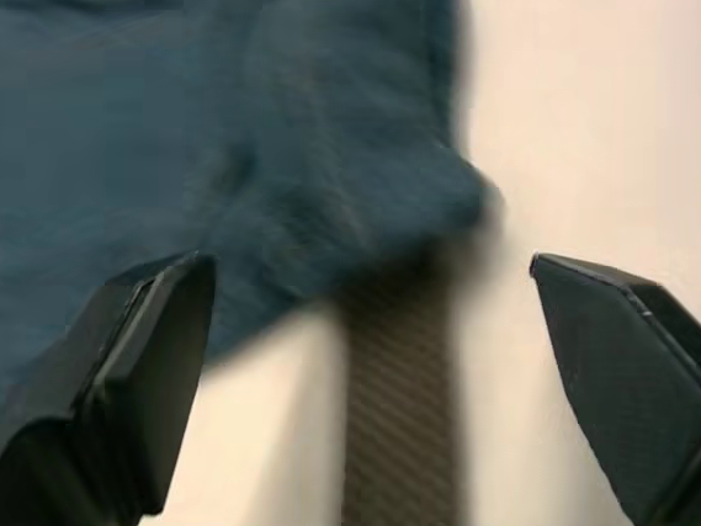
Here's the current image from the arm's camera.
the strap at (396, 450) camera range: 109 millimeters.
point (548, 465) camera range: 98 millimeters.
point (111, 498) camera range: 63 millimeters.
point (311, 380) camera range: 119 millimeters.
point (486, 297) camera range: 113 millimeters.
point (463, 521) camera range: 99 millimeters.
